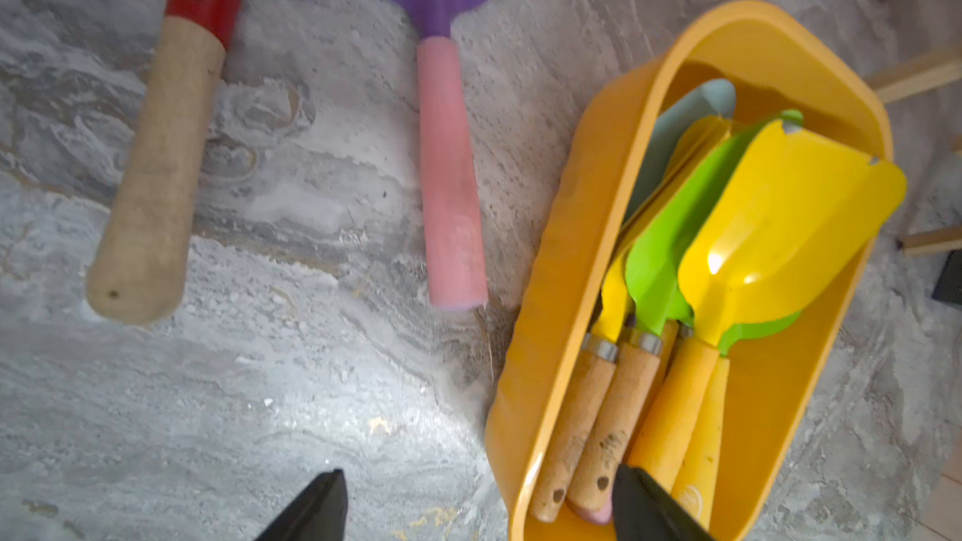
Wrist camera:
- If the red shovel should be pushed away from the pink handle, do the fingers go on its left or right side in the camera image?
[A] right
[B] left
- A
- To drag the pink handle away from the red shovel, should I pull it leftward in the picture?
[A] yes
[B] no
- B
